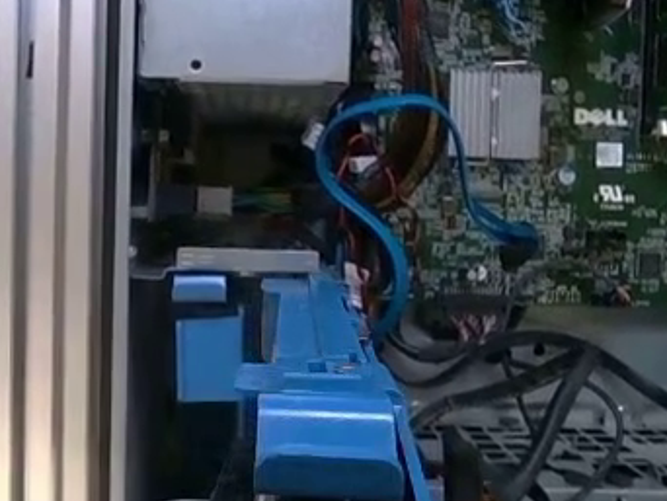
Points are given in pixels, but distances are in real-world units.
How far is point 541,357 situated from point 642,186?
98mm

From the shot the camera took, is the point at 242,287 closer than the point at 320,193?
Yes

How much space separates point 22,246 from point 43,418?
8.8 centimetres

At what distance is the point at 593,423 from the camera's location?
409mm

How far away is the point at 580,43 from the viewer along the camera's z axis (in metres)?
0.386

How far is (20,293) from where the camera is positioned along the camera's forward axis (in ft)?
1.231

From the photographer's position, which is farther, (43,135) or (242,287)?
(43,135)

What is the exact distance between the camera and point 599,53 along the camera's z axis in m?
0.388

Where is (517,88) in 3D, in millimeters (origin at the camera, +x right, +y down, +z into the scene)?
(87, -77, 377)

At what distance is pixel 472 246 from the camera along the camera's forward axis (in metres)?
0.387

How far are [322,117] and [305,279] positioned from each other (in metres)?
0.096

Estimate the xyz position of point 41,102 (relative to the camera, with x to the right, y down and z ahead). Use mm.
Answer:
(-146, -74, 372)

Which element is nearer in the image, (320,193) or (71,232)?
(320,193)

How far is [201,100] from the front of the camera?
0.861 feet

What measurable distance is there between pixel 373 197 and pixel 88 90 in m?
0.157

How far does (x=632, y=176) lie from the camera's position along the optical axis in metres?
0.395

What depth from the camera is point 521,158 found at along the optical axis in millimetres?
384
